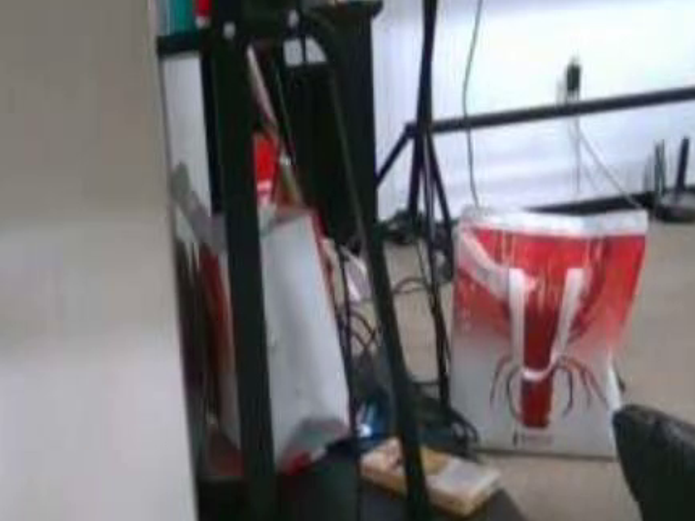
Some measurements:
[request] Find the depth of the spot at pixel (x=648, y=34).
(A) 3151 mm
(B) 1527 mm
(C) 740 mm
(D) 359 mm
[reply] A
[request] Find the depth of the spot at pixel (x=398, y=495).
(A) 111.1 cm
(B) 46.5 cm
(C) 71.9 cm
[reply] A
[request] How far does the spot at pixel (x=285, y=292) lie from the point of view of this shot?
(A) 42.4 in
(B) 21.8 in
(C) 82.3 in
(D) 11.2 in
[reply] A
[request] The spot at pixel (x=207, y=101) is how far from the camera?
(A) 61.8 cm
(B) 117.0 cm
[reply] B
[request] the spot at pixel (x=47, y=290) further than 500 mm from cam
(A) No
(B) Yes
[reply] B
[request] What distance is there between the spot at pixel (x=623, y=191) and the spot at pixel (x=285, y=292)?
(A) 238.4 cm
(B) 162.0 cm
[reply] A
